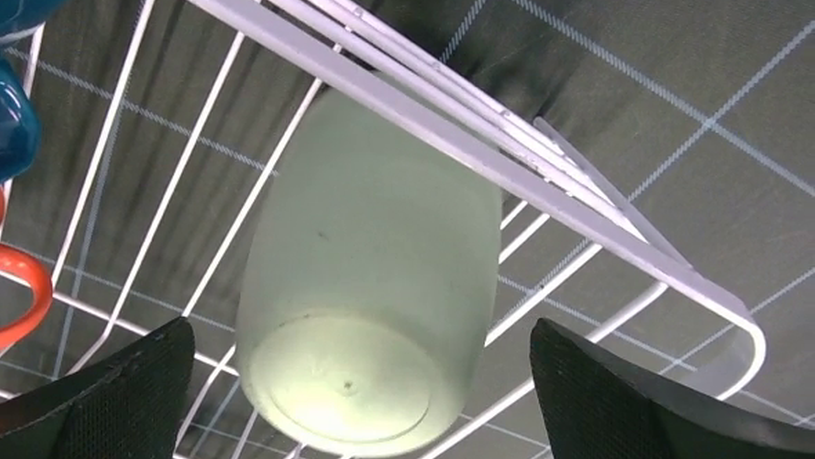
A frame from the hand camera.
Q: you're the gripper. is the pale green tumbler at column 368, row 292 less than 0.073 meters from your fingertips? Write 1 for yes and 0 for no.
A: 1
